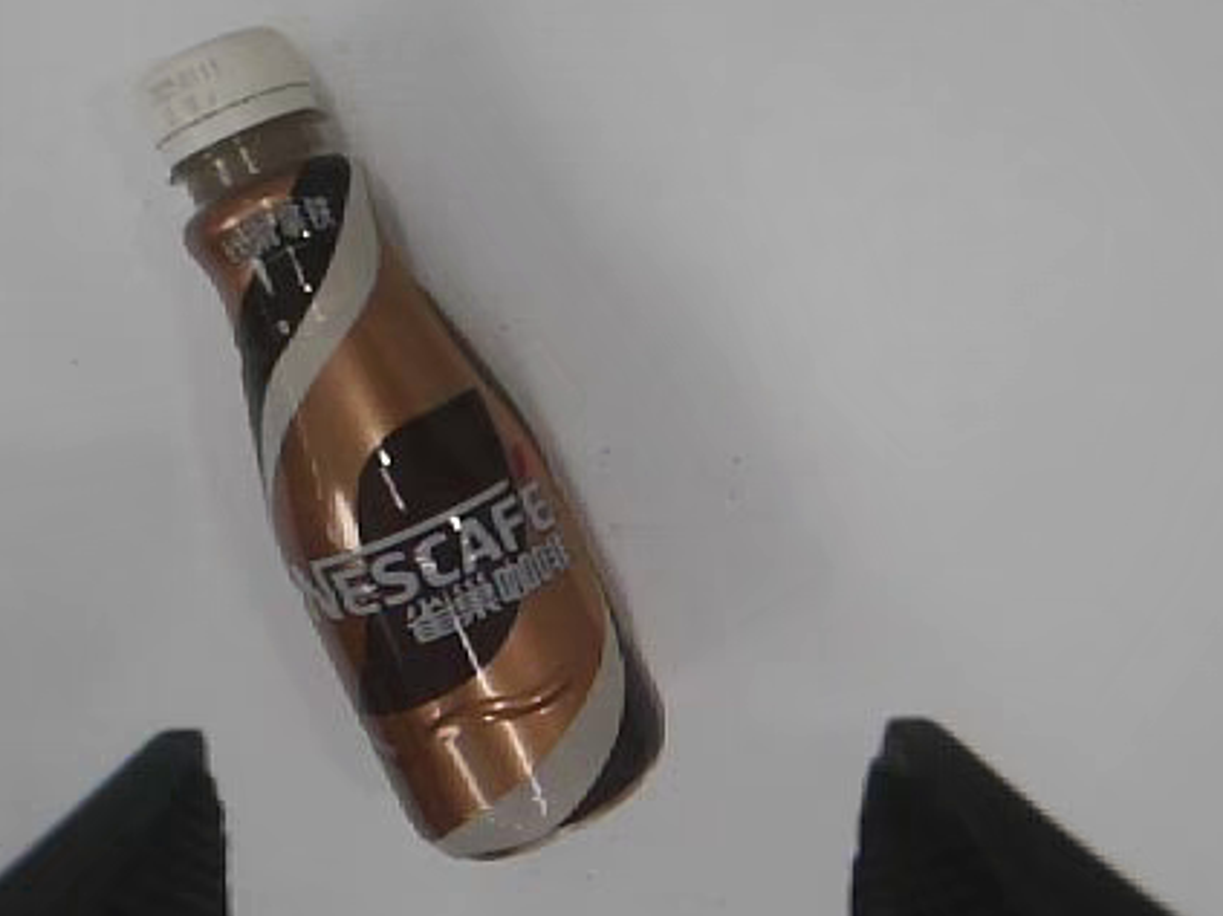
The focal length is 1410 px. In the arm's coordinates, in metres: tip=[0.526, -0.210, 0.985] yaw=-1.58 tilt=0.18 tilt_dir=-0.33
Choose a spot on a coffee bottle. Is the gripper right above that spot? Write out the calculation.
Coffee bottle: pixel (440, 559)
Spot straight below the gripper: (470, 403)
Gap right in the image ≈ -0.007 m
Gap up in the image ≈ -0.027 m
Image right, in the arm's axes = (cos(yaw), sin(yaw)) = (cos(-1.58), sin(-1.58)) = (-0.009, -1.000)
Image up, in the arm's axes = (-sin(yaw), cos(yaw)) = (1.000, -0.009)
Move = gap right · image right + gap up · image up = -0.007 · (-0.009, -1.000) + (-0.027) · (1.000, -0.009) = (-0.027, 0.007) m
New position = tip + move = (0.526, -0.210) + (-0.027, 0.007) = (0.499, -0.203) m
Distance to move = √((-0.027)² + 0.007²) = 0.028 m
Lined up (within 0.02 m)? 0.028 ≥ 0.02, so no
